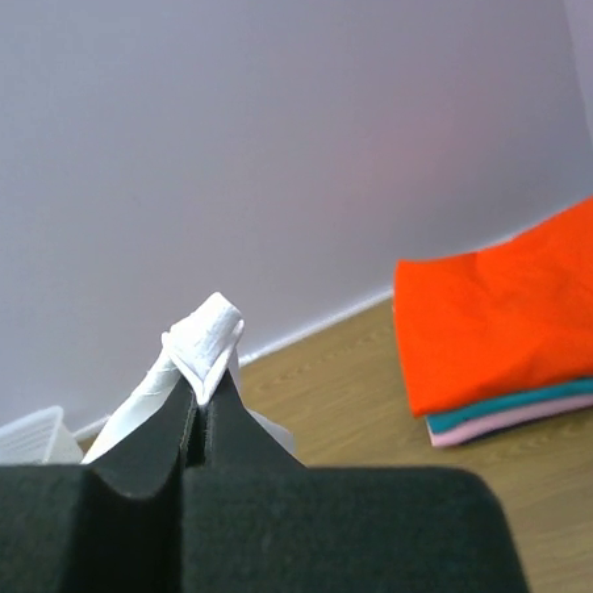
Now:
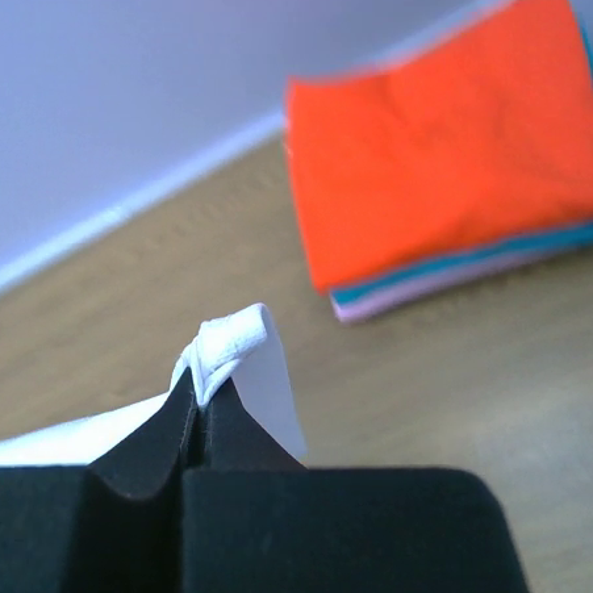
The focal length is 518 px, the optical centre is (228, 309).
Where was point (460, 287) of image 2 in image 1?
[542, 425]
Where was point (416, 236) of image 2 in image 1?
[494, 372]
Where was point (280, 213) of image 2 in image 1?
[386, 361]
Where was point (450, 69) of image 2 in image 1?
[522, 254]
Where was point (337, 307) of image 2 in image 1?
[431, 433]
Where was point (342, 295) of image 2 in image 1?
[436, 422]
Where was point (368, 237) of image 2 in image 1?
[456, 372]
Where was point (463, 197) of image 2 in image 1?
[531, 344]
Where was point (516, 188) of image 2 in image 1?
[574, 338]
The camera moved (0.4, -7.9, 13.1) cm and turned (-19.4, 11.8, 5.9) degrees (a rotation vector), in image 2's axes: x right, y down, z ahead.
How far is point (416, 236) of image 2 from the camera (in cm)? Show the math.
Same point in image 1: (494, 372)
Lens distortion: small
With the camera's turn undone = (494, 372) rotated by (19.4, -11.8, -5.9) degrees = (370, 175)
Disparity in y = 175 - 236 = -61 px
Pixels from centre = 175 - 309 = -134 px
Depth = (focal length * move down - pixels from centre * move ahead) / disparity = (518 * (-7.9) - (-134) * 13.1) / (-61) = (-4092.2 - (-1755.4)) / (-61) = -2336.8 / (-61) = 38.3 cm
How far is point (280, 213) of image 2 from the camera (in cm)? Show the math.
Same point in image 1: (386, 361)
Lens distortion: small
With the camera's turn undone = (386, 361) rotated by (19.4, -11.8, -5.9) degrees = (272, 173)
Disparity in y = 173 - 213 = -40 px
Pixels from centre = 173 - 309 = -136 px
Depth = (focal length * move down - pixels from centre * move ahead) / disparity = (518 * (-7.9) - (-136) * 13.1) / (-40) = (-4092.2 - (-1781.6)) / (-40) = -2310.6 / (-40) = 57.8 cm
